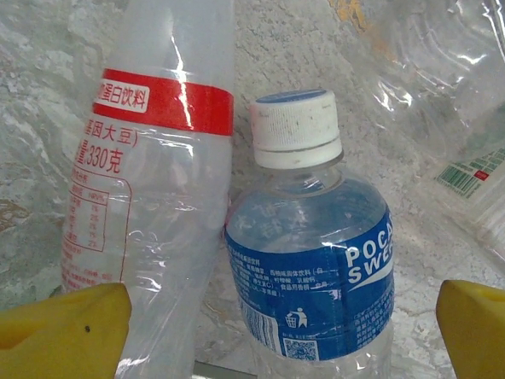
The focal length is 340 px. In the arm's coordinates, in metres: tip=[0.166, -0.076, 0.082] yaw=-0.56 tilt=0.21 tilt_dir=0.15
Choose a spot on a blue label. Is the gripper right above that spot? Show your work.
Blue label: pixel (316, 304)
Spot straight below the gripper: (274, 271)
Gap right in the image ≈ 0.013 m
Gap up in the image ≈ -0.011 m
Image right, in the arm's axes = (cos(yaw), sin(yaw)) = (cos(-0.56), sin(-0.56)) = (0.847, -0.531)
Image up, in the arm's axes = (-sin(yaw), cos(yaw)) = (0.531, 0.847)
Move = gap right * image right + gap up * image up = 0.013 * (0.847, -0.531) + (-0.011) * (0.531, 0.847) = (0.005, -0.016) m
Goal = tip + move = (0.166, -0.076) + (0.005, -0.016) = (0.171, -0.092) m
Length of the move = sqrt(0.005^2 + (-0.016)^2) = 0.017 m
Lined up (within 0.02 m)? 0.017 < 0.02, so yes
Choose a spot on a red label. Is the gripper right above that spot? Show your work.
Red label: pixel (162, 102)
Spot straight below the gripper: (274, 271)
Gap right in the image ≈ -0.031 m
Gap up in the image ≈ 0.053 m
Image right, in the arm's axes = (cos(yaw), sin(yaw)) = (cos(-0.56), sin(-0.56)) = (0.847, -0.531)
Image up, in the arm's axes = (-sin(yaw), cos(yaw)) = (0.531, 0.847)
Move = gap right * image right + gap up * image up = -0.031 * (0.847, -0.531) + 0.053 * (0.531, 0.847) = (0.002, 0.061) m
Goal = tip + move = (0.166, -0.076) + (0.002, 0.061) = (0.168, -0.015) m
Length of the move = sqrt(0.002^2 + 0.061^2) = 0.061 m
Lined up (within 0.02 m)? 0.061 >= 0.02, so no
